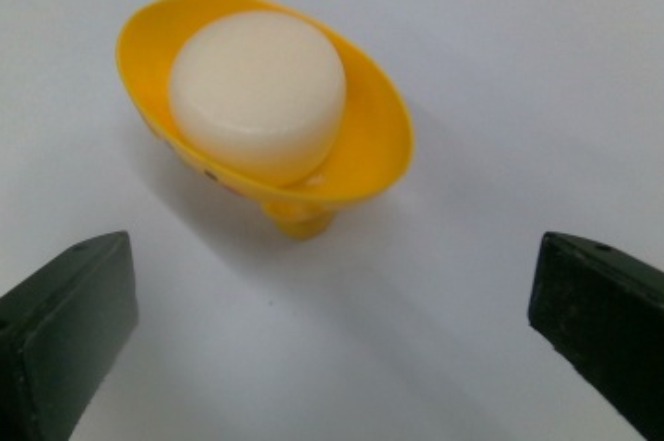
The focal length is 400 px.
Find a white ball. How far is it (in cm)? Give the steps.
Location: (258, 84)
Endpoints: (179, 50), (337, 129)
Size in the image = sqrt((337 - 179)**2 + (129 - 50)**2) = 177 px
Actual size ~ 6.9 cm
Depth = focal length * actual size / size in the image = 400 * 6.9 / 177 = 15.6 cm
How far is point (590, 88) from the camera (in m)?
0.21
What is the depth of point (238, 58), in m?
0.15
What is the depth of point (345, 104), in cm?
16.7
